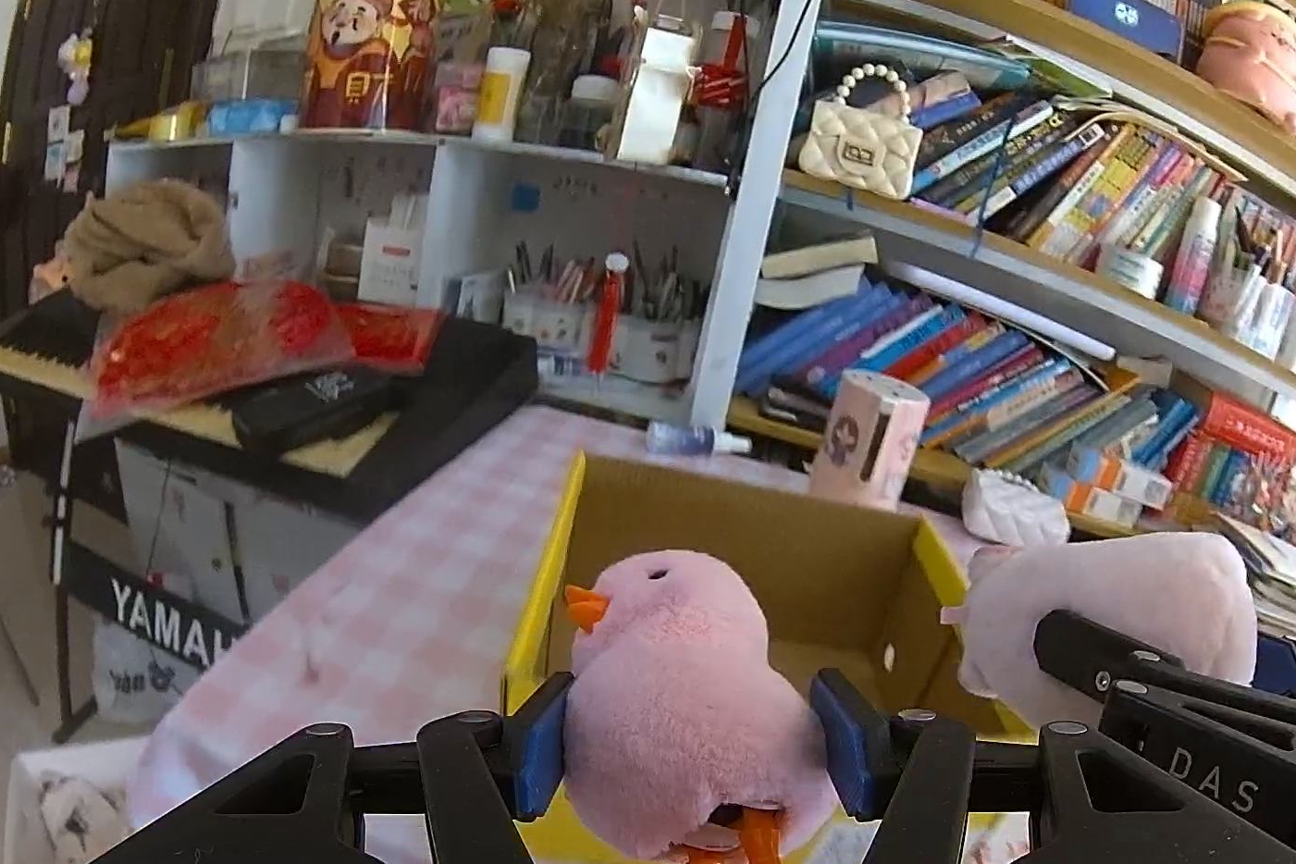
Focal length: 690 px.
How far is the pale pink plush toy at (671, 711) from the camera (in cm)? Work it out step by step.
Physical size ≈ 4.5 cm
Edges: (566, 713), (809, 709)
Apparent size = sqrt((809 - 566)^2 + (713 - 709)^2) = 243 px
Distance from the camera = focal length * physical size / apparent size = 690 * 4.5 / 243 = 12.8 cm
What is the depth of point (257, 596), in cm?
109.9
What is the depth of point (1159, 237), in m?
0.675
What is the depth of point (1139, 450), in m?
0.800
